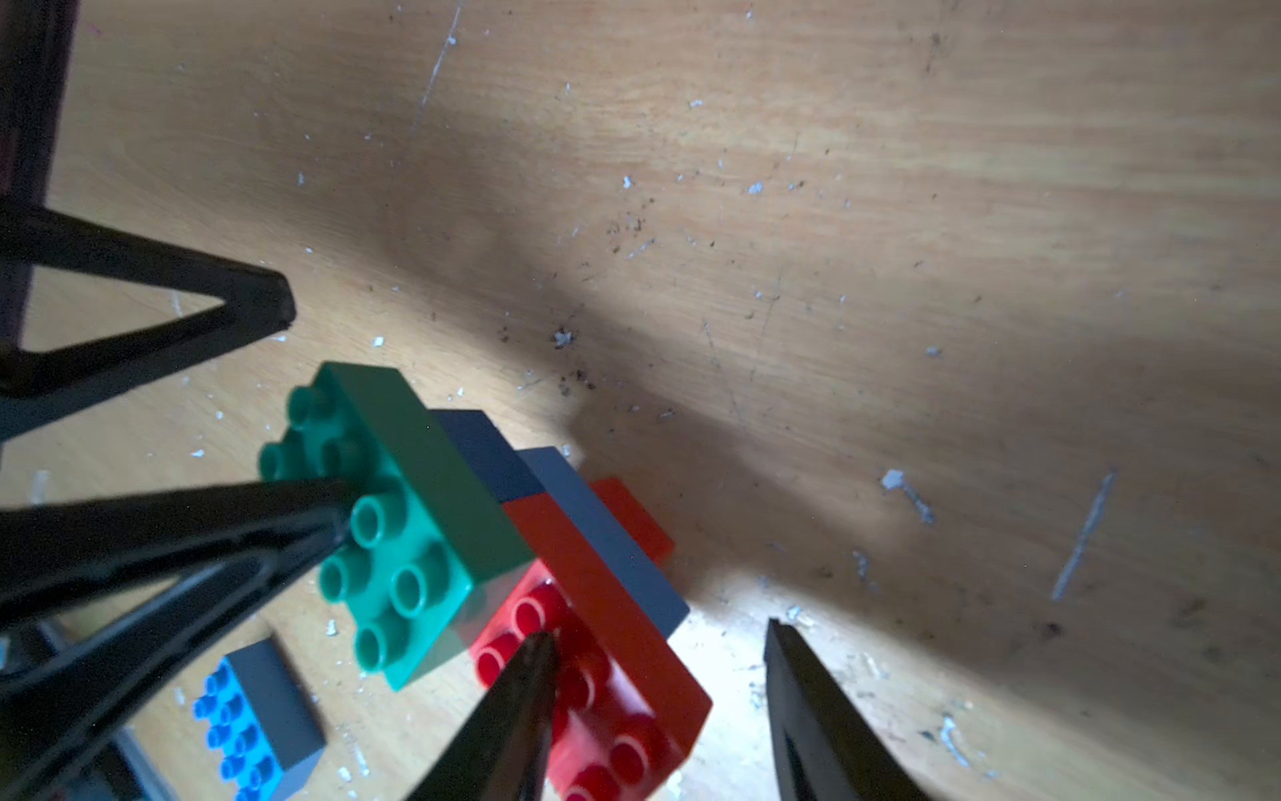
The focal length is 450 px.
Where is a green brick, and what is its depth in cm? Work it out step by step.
Pixel: (429, 569)
Edge pixels: (293, 391), (470, 643)
Size in pixels = sqrt((470 - 293)**2 + (643 - 391)**2) = 308 px
Actual size ~ 6.1 cm
Distance from the camera = focal length * actual size / size in pixels = 450 * 6.1 / 308 = 8.9 cm
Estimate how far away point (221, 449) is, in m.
0.26
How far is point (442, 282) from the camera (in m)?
0.19
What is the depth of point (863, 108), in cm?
12.9
